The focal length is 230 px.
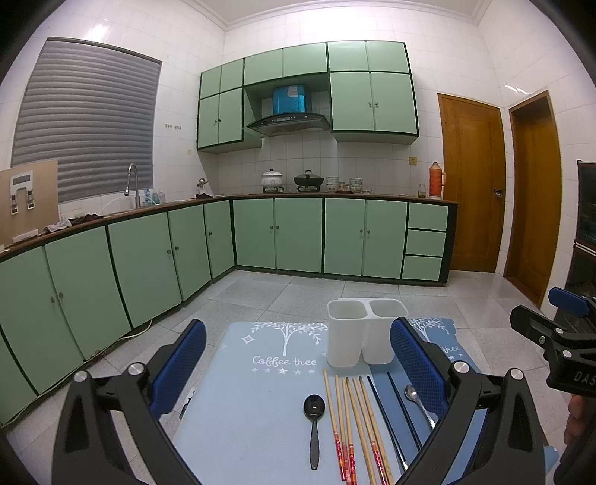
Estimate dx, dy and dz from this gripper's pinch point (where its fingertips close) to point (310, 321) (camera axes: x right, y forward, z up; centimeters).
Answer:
(7.8, 133.9, -41.0)

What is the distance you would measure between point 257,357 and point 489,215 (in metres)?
2.816

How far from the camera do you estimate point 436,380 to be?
6.5 centimetres

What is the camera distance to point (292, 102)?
6.479 feet

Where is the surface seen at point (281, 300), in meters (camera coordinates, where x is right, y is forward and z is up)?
(-0.133, 1.762, -0.362)

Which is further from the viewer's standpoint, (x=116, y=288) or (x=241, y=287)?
(x=241, y=287)

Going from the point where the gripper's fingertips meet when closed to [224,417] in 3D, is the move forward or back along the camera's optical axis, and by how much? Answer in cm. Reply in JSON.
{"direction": "forward", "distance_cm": 16.0}

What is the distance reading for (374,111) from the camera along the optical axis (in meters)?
1.661

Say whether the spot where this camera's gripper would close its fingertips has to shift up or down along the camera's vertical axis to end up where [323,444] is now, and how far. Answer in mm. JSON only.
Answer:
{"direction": "down", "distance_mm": 244}

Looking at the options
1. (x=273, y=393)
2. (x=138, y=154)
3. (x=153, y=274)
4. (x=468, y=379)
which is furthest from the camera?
(x=138, y=154)

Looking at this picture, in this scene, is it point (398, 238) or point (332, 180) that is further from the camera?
point (332, 180)

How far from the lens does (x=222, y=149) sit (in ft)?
7.877

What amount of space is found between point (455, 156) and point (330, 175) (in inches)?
57.36

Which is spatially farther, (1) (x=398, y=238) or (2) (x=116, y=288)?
(1) (x=398, y=238)

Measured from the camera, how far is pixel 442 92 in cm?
169.6

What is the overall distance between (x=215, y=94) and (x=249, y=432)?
2.857 metres

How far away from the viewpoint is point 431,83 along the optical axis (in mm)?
1702

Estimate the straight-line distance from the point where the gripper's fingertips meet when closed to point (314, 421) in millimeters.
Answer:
275

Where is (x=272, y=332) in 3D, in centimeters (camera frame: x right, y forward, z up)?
(-6.4, 53.4, -19.0)

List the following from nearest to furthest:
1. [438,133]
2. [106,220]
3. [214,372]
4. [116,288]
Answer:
1. [214,372]
2. [106,220]
3. [116,288]
4. [438,133]

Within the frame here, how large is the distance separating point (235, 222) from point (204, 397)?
207.7cm

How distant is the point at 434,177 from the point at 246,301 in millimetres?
1947

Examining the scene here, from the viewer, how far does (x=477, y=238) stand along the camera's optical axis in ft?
6.746

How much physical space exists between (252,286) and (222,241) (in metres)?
0.538

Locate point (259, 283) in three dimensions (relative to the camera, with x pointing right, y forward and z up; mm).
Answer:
(-356, 2082, -273)

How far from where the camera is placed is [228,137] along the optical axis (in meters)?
2.127

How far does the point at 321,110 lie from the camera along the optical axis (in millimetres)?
2191
